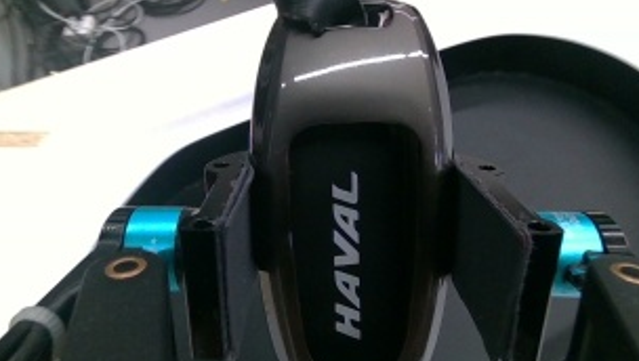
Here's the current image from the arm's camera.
Straight-line distance, the glossy HAVAL car key fob seen at x=347, y=200 to point x=339, y=307 (meters)?
Answer: 0.020
Straight-line distance, point x=289, y=112 to point x=137, y=259 (meters)?
Answer: 0.034
Straight-line distance, point x=49, y=164 to point x=91, y=129 (meters)?
Answer: 0.033
Straight-line distance, point x=625, y=164 to point x=9, y=32 (meters)?
Answer: 1.552
Is point x=49, y=164 in front of point x=137, y=259, as seen from the camera?
Answer: no
